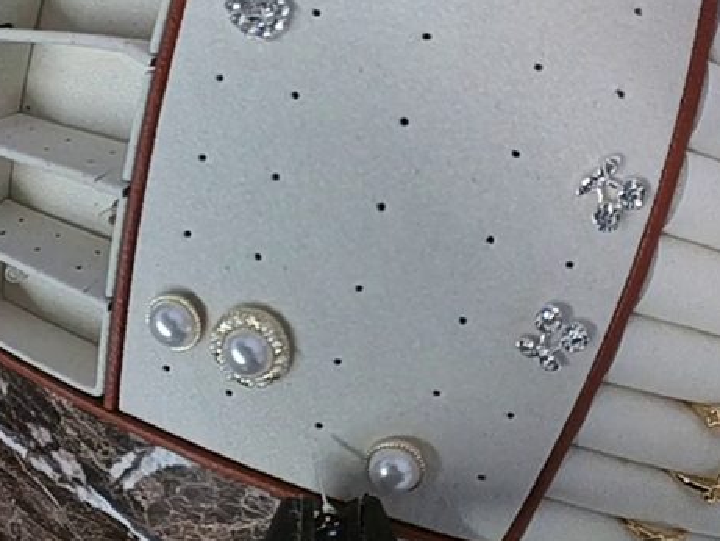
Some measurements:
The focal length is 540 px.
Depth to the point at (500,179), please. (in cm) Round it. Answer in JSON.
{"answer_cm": 8}
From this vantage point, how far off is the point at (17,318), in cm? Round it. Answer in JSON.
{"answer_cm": 13}
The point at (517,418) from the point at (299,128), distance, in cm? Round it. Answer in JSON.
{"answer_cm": 6}
